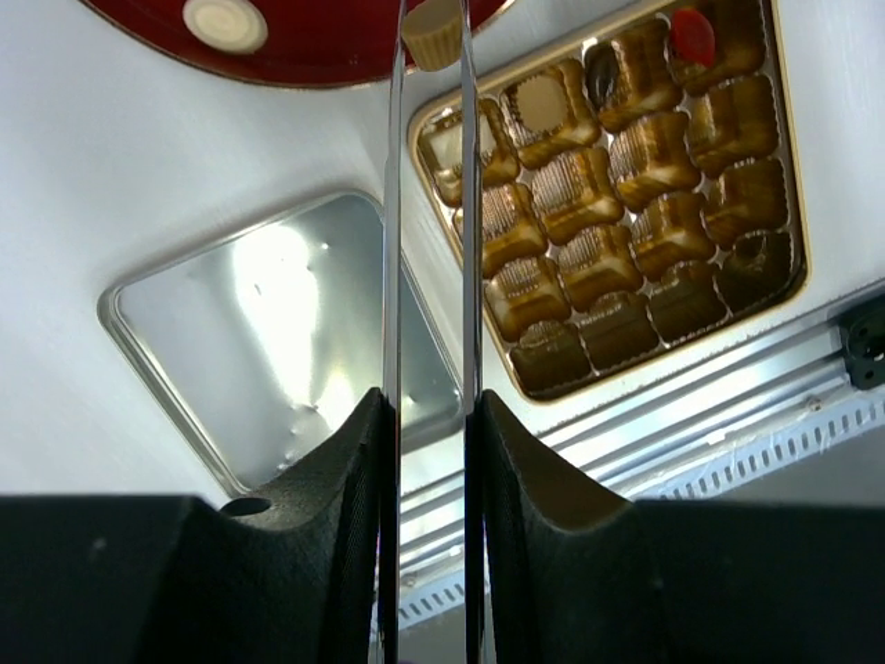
### Give me the side offset to the red plate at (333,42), measured from the fingertips. No need to be exact.
Left: 52 mm

### Advance the TCP 100 mm along its approach direction: would it remain short of the red plate?
Yes

